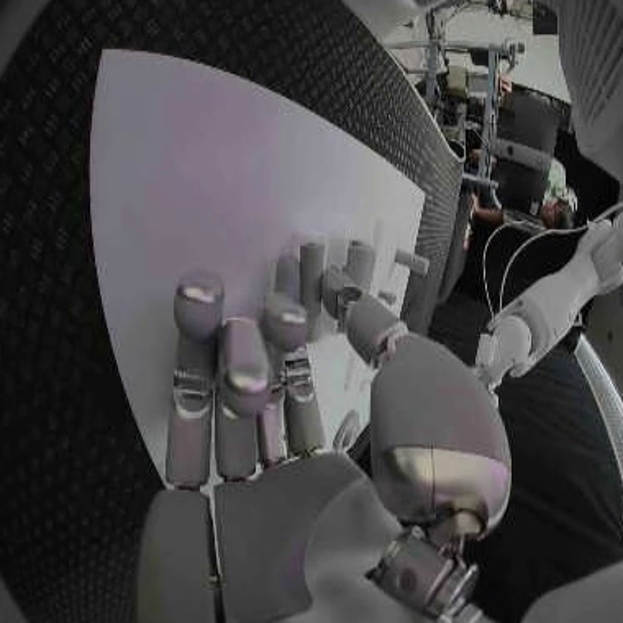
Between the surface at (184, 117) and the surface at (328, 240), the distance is 0.120 m.
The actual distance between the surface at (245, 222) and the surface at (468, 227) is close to 1.762 m.
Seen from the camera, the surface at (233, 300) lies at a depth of 0.122 m.
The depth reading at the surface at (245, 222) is 0.114 m.
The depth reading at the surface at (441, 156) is 0.350 m.
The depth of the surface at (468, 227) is 1.335 m.
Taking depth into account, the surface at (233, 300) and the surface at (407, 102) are 0.266 m apart.
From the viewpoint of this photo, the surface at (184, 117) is 0.075 m away.
